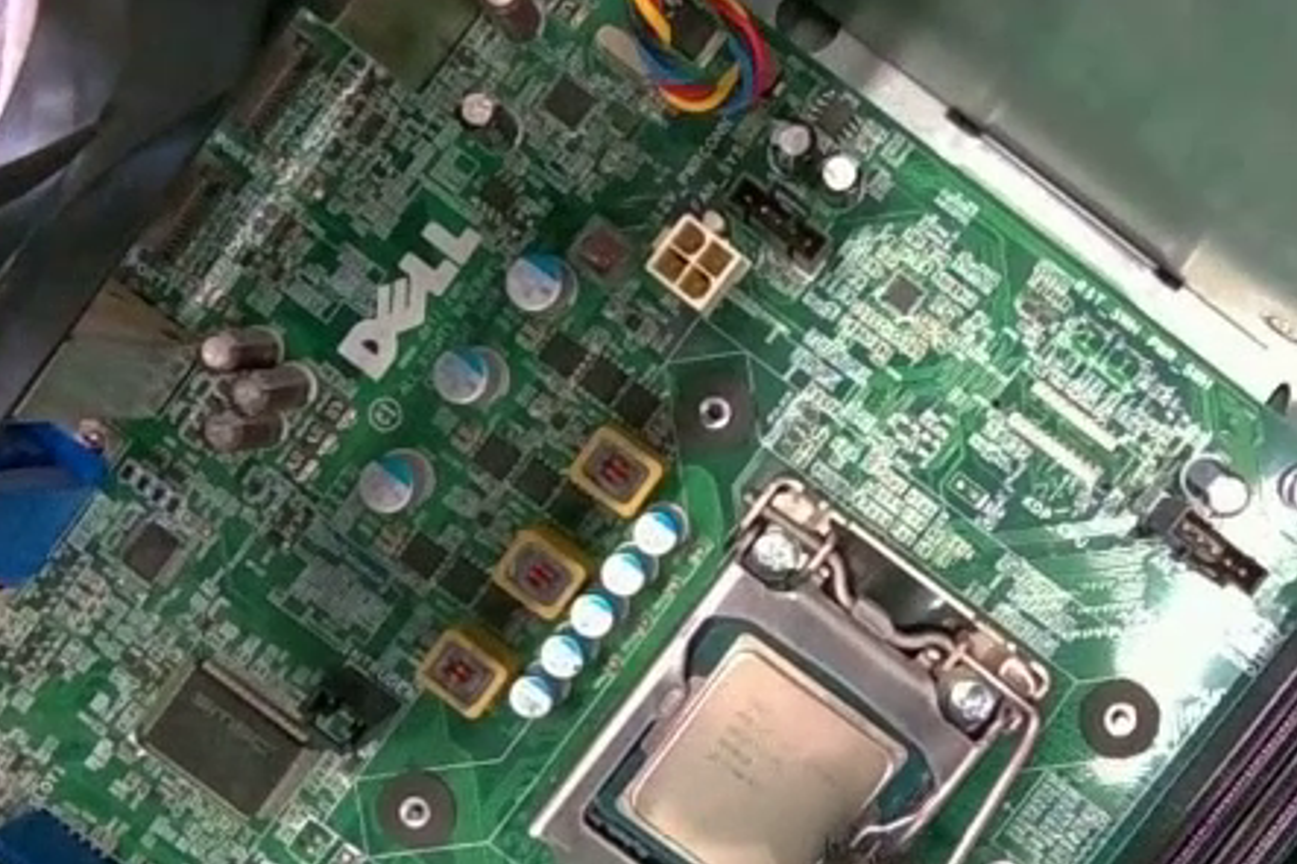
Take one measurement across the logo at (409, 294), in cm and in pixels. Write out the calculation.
True size ≈ 2.5 cm
Endpoints: (356, 368), (452, 235)
Size in the image = √((452 − 356)² + (368 − 235)²) = 164 px
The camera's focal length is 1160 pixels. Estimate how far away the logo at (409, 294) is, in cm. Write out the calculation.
Distance from the camera = focal length × true size / size in the image = 1160 × 2.5 / 164 = 17.7 cm
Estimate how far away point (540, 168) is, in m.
0.17
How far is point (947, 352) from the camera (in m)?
0.17
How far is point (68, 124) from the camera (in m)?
0.11
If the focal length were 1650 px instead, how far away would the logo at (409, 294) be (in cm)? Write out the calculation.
Distance from the camera = focal length × true size / size in the image = 1650 × 2.5 / 164 = 25.2 cm
